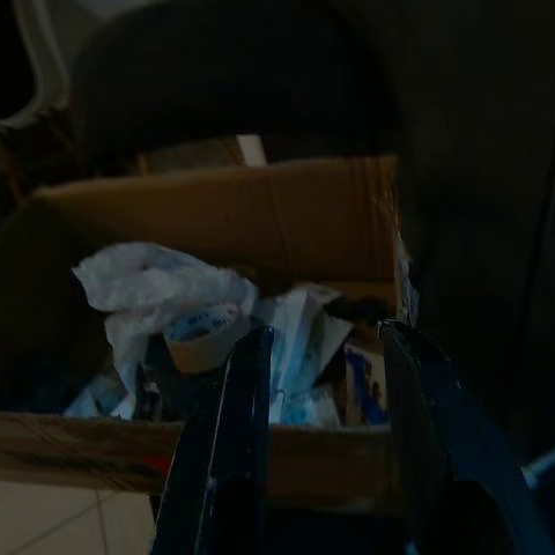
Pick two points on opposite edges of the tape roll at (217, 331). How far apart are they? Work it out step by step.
Physical size ≈ 7.3 cm
Edge pixels: (172, 355), (245, 318)
Size in the image = √((245 - 172)² + (355 - 318)²) = 82 px
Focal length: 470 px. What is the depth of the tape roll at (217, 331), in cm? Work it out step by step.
Distance from the camera = focal length · physical size / size in the image = 470 · 7.3 / 82 = 41.8 cm
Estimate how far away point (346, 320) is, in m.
0.52
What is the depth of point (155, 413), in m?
0.45
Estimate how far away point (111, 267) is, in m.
0.50
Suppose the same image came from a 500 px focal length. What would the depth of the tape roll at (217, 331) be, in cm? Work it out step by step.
Distance from the camera = focal length · physical size / size in the image = 500 · 7.3 / 82 = 44.5 cm
